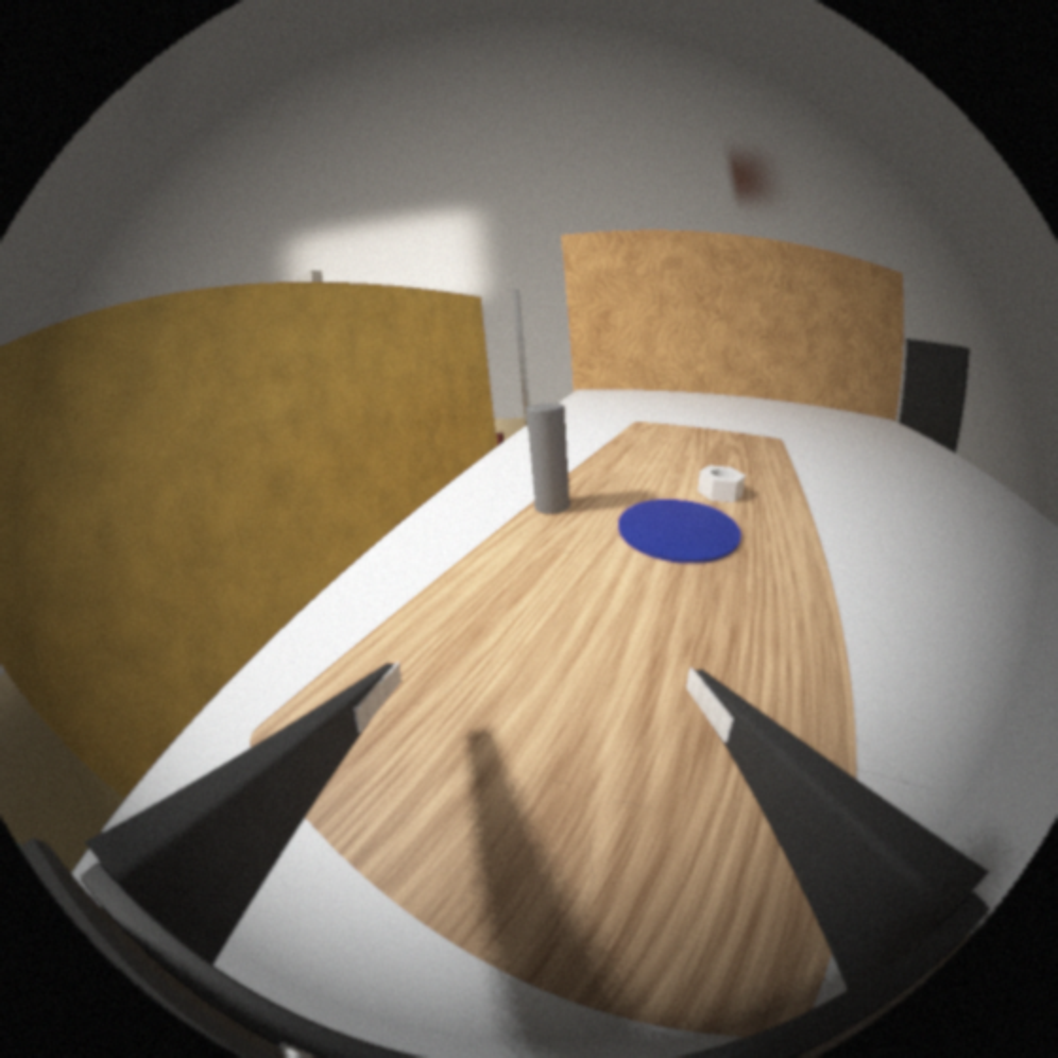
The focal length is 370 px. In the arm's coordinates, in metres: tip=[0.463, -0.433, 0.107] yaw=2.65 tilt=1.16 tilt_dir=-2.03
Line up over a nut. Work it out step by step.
Nut: at (720, 486)
Where the gripper would land, going straight down: (548, 725)
Gap right in the image ≈ 0.153 m
Gap up in the image ≈ 0.207 m
Image right, in the arm's axes = (cos(yaw), sin(yaw)) = (cos(2.65), sin(2.65)) = (-0.882, 0.472)
Image up, in the arm's axes = (-sin(yaw), cos(yaw)) = (-0.472, -0.882)
Move = gap right × image right + gap up × image up = 0.153 × (-0.882, 0.472) + 0.207 × (-0.472, -0.882) = (-0.233, -0.110) m
Target = tip + move = (0.463, -0.433) + (-0.233, -0.110) = (0.230, -0.543) m
Length of the move = √((-0.233)² + (-0.110)²) = 0.258 m
Lined up already (within 0.02 m)? 0.258 ≥ 0.02, so no
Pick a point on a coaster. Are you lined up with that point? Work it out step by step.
Coaster: at (679, 531)
Where the gripper would land, going straight down: (548, 725)
Gap right in the image ≈ 0.095 m
Gap up in the image ≈ 0.149 m
Image right, in the arm's axes = (cos(yaw), sin(yaw)) = (cos(2.65), sin(2.65)) = (-0.882, 0.472)
Image up, in the arm's axes = (-sin(yaw), cos(yaw)) = (-0.472, -0.882)
Move = gap right × image right + gap up × image up = 0.095 × (-0.882, 0.472) + 0.149 × (-0.472, -0.882) = (-0.154, -0.087) m
Target = tip + move = (0.463, -0.433) + (-0.154, -0.087) = (0.309, -0.520) m
Length of the move = √((-0.154)² + (-0.087)²) = 0.177 m
Lined up (within 0.02 m)? 0.177 ≥ 0.02, so no
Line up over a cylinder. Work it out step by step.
Cylinder: at (548, 458)
Where the gripper would land, going straight down: (548, 725)
Gap right in the image ≈ 0.002 m
Gap up in the image ≈ 0.194 m
Image right, in the arm's axes = (cos(yaw), sin(yaw)) = (cos(2.65), sin(2.65)) = (-0.882, 0.472)
Image up, in the arm's axes = (-sin(yaw), cos(yaw)) = (-0.472, -0.882)
Move = gap right × image right + gap up × image up = 0.002 × (-0.882, 0.472) + 0.194 × (-0.472, -0.882) = (-0.093, -0.170) m
Target = tip + move = (0.463, -0.433) + (-0.093, -0.170) = (0.370, -0.603) m
Length of the move = √((-0.093)² + (-0.170)²) = 0.194 m
Lined up already (within 0.02 m)? 0.194 ≥ 0.02, so no
